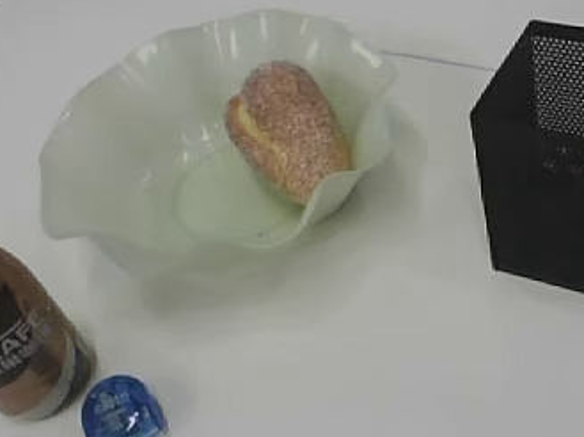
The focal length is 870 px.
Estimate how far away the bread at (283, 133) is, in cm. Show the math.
Physical size ≈ 5.7 cm
Edge pixels: (247, 160), (328, 101)
Apparent size = √((328 − 247)² + (160 − 101)²) = 100 px
Depth = focal length × physical size ÷ apparent size = 870 × 5.7 ÷ 100 = 49.6 cm
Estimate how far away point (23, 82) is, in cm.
68.6
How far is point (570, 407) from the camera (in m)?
0.411
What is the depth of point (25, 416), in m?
0.462
